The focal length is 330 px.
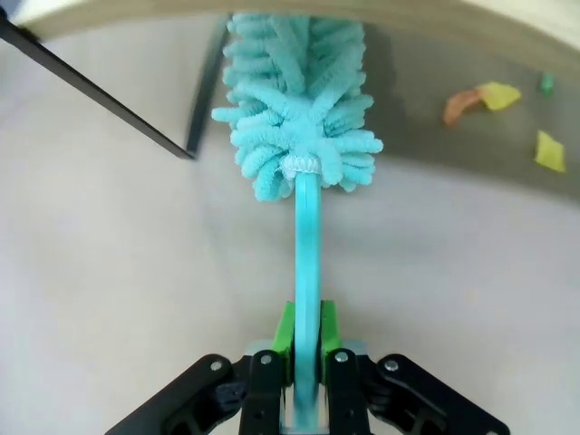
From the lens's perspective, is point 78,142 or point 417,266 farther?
point 78,142

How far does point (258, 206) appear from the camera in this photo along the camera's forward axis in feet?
0.707

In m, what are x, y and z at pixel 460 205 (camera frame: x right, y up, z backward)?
(0.111, 0.013, -0.185)

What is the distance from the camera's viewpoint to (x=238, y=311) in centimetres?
21.3

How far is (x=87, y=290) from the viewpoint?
247mm

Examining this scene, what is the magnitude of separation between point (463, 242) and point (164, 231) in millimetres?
203

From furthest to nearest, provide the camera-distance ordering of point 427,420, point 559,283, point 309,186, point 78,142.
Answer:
point 78,142
point 559,283
point 309,186
point 427,420

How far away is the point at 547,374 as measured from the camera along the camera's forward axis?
0.511 ft

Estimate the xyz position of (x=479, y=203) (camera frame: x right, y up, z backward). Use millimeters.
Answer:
(124, 15, -182)

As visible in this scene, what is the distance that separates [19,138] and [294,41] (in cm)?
36.6

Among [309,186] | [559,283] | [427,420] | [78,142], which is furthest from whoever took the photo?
[78,142]

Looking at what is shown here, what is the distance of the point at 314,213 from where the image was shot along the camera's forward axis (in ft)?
0.405

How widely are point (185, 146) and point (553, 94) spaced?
282 millimetres

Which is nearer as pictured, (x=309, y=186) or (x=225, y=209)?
(x=309, y=186)

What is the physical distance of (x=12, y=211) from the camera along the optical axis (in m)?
0.287

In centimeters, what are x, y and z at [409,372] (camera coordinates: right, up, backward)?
(3.9, -4.5, -9.1)

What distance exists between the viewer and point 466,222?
0.183 meters

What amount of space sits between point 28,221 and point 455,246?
384 millimetres

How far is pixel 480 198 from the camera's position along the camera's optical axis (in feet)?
0.598

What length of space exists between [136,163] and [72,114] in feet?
0.372

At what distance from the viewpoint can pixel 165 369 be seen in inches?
8.82

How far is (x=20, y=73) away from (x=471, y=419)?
545 millimetres

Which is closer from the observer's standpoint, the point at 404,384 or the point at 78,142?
the point at 404,384
